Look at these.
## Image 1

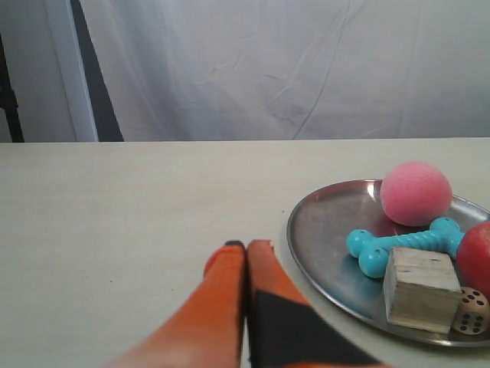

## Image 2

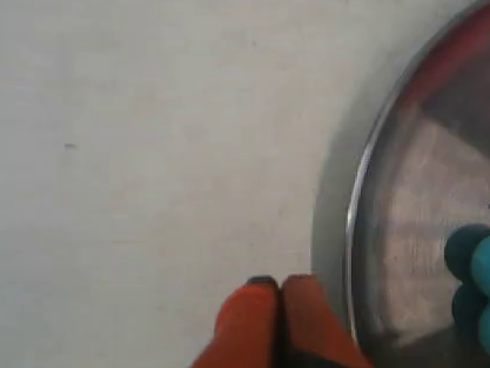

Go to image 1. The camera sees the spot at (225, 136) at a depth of 88.5 centimetres.
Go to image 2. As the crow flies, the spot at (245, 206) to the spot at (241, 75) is 5.4 centimetres.
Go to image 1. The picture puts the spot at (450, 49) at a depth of 78.7 centimetres.
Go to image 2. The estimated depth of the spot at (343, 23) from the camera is 24.8 centimetres.
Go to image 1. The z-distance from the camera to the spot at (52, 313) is 35.9 centimetres.
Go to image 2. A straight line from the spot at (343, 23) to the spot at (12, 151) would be 14.3 centimetres long.
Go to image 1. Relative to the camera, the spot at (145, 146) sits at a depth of 70.6 centimetres.
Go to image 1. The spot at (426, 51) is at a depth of 79.0 centimetres.
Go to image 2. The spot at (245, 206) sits 23.9 centimetres from the camera.
